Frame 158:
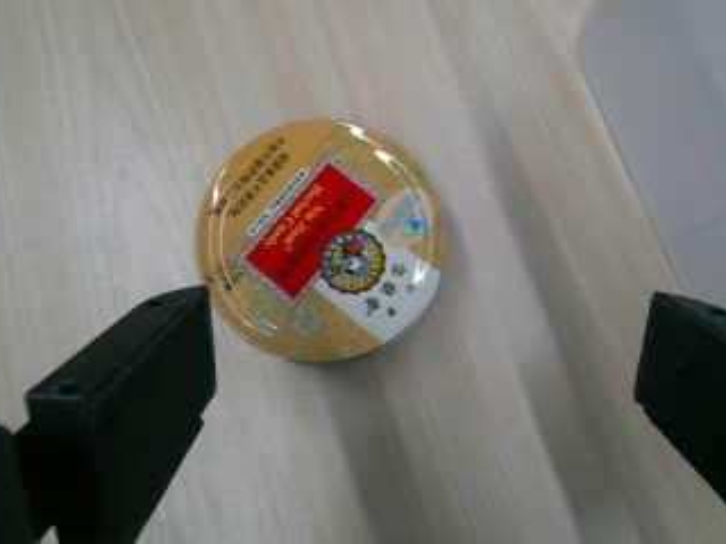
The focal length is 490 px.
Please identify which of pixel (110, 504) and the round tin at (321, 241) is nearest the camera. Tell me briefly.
Closer: pixel (110, 504)
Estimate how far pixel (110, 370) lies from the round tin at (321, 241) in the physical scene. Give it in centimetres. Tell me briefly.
I get 8.0 centimetres.
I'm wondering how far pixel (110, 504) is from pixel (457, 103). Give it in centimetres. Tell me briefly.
~15.4 centimetres
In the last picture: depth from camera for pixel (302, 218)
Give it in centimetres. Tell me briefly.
13.9 centimetres from the camera.
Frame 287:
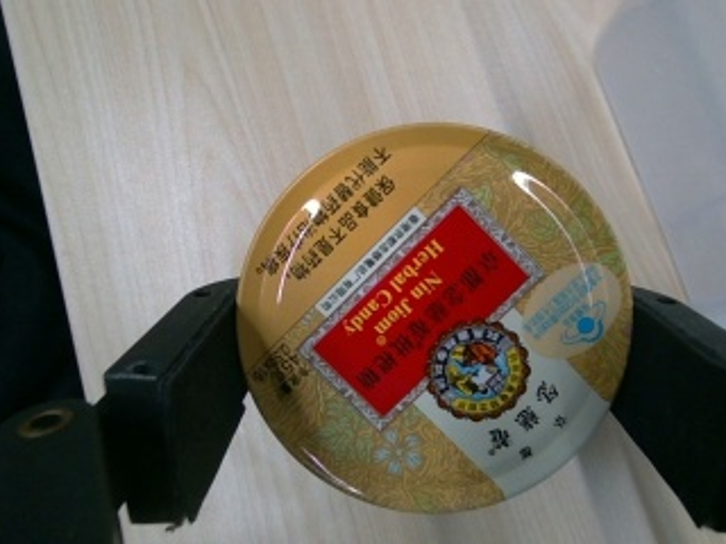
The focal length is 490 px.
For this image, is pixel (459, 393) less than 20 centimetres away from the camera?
yes
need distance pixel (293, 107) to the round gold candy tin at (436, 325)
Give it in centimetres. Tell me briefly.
Roughly 14.8 centimetres in a straight line.
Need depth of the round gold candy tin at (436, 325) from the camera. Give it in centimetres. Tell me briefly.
8.3 centimetres from the camera.
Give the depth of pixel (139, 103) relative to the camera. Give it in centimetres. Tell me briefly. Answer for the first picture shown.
17.1 centimetres or so.
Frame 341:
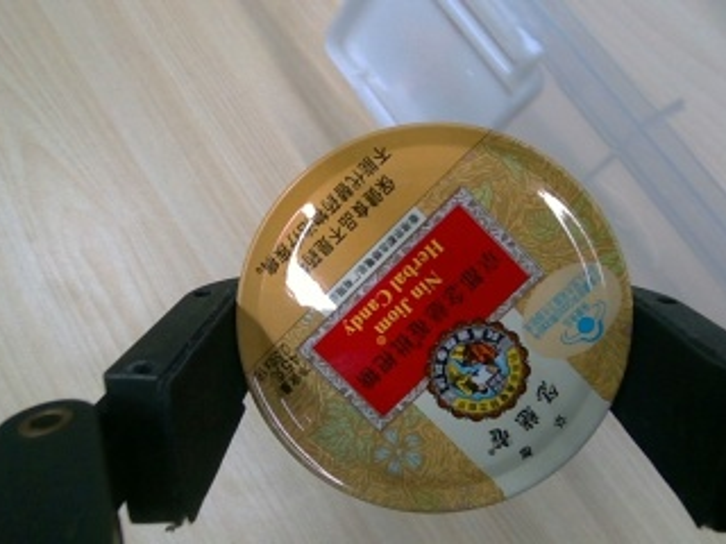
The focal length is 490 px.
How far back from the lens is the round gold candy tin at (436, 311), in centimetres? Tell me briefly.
Somewhere near 8.2 centimetres.
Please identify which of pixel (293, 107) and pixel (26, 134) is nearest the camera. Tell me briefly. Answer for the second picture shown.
Pixel (293, 107), I think.
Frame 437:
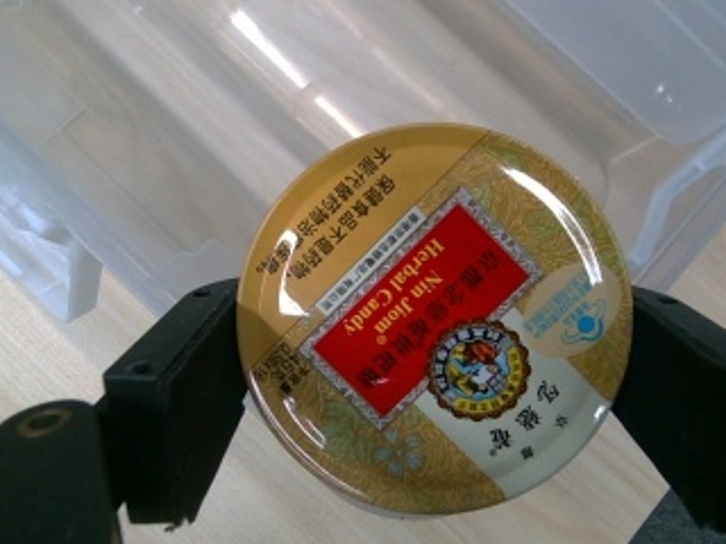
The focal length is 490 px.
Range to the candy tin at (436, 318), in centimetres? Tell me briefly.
About 8.1 centimetres.
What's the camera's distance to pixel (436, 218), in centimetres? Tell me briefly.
8.1 centimetres.
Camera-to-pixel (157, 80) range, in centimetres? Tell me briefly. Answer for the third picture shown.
The depth is 23.0 centimetres.
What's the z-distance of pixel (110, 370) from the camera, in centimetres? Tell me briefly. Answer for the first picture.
Roughly 6.3 centimetres.
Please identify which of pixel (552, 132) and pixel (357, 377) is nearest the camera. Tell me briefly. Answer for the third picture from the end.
It looks like pixel (357, 377) is nearer.
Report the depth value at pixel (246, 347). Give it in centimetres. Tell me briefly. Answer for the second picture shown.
Maybe 8.7 centimetres.
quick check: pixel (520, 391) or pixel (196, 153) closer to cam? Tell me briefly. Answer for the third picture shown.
pixel (520, 391)
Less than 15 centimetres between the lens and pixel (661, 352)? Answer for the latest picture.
yes
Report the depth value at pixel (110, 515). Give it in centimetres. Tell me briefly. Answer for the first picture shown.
The camera is 6.1 centimetres from pixel (110, 515).
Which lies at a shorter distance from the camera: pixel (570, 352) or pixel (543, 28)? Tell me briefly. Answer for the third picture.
Pixel (570, 352) sits closer.
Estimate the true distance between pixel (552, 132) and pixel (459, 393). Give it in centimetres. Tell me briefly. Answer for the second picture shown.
Roughly 15.1 centimetres in a straight line.
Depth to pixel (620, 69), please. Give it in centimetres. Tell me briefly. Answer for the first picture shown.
Roughly 17.3 centimetres.
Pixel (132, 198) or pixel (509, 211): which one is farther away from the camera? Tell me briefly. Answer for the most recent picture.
Pixel (132, 198) is farther.
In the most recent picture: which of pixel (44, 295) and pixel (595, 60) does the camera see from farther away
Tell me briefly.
The more distant is pixel (595, 60).
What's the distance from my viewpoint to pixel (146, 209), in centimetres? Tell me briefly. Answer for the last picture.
The depth is 23.2 centimetres.
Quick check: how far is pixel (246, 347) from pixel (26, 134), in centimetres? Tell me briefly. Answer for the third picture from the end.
Just about 27.0 centimetres.
